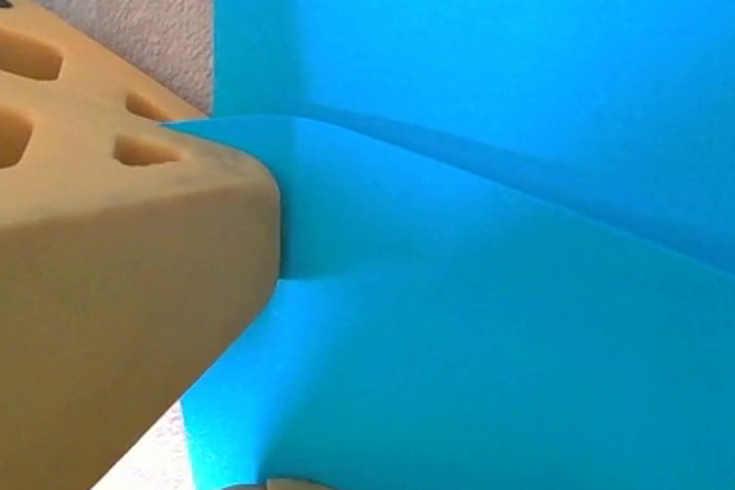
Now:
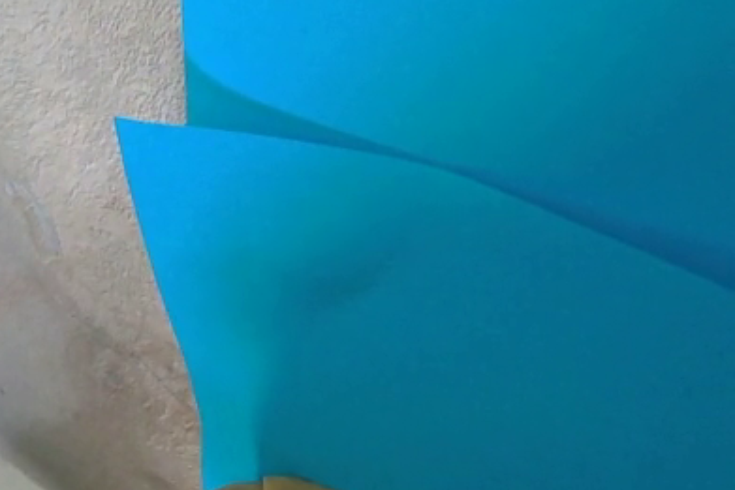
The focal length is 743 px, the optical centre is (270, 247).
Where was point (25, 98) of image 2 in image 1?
hidden
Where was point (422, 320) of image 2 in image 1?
[418, 311]
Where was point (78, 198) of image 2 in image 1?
hidden
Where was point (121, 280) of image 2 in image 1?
hidden
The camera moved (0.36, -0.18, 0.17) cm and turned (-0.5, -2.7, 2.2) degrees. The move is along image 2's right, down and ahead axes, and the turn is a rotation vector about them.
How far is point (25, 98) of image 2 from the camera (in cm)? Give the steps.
Match in image 1: hidden, so can't triangulate
Depth by eye ≈ 9.8 cm
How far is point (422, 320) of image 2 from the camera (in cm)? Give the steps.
Match in image 1: (418, 311)
Lens distortion: small
Corrected for the turn = (418, 311) rotated by (0.5, 2.7, -2.2) degrees = (457, 299)
Disparity in x = 457 - 422 = 35 px
Pixels from centre = 457 - 270 = 187 px
Depth = (focal length * move right - pixels from centre * move ahead) / disparity = (743 * 0.36 - 187 * 0.17) / 35 = (267.48 - 31.79) / 35 = 235.69 / 35 = 6.7 cm
